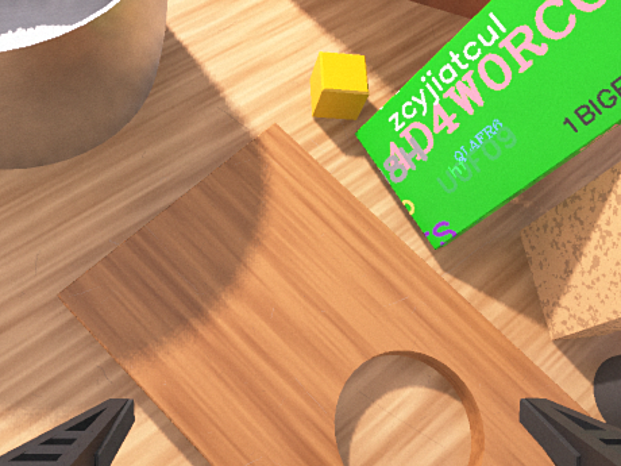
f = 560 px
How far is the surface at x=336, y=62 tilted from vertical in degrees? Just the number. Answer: 90
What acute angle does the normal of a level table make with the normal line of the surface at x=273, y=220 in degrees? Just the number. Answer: 0
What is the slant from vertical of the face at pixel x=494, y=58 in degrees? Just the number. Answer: 32
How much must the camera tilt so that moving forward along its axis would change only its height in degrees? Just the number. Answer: 26
